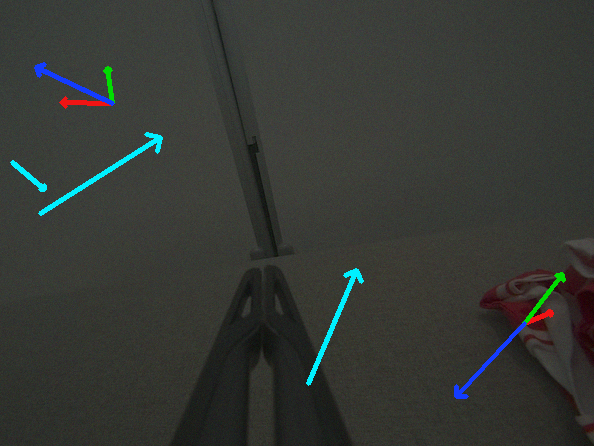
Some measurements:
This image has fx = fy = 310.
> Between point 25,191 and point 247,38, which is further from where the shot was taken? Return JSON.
{"answer": "point 25,191"}
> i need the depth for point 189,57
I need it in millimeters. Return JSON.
{"answer_mm": 616}
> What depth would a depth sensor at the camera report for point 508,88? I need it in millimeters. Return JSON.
{"answer_mm": 640}
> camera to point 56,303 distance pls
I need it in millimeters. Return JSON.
{"answer_mm": 420}
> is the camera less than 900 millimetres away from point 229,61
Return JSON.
{"answer": true}
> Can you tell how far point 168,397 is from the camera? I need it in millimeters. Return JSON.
{"answer_mm": 215}
